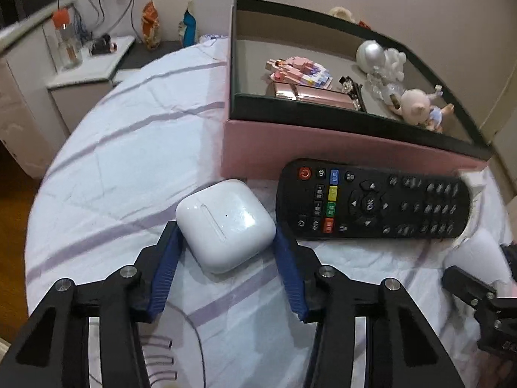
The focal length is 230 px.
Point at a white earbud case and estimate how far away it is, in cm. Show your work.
Location: (225, 223)
Edge pixels: (205, 188), (246, 261)
Size in the image = √((246 - 205)² + (261 - 188)²) = 84 px
Real size ≈ 4.1 cm
Distance = focal length · real size / size in the image = 230 · 4.1 / 84 = 11.2 cm
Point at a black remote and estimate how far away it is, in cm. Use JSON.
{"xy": [373, 201], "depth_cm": 10.8}
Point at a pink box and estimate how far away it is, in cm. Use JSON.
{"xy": [324, 146], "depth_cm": 11.7}
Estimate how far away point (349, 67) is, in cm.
25.5
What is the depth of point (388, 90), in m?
0.194
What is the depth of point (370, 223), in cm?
10.7
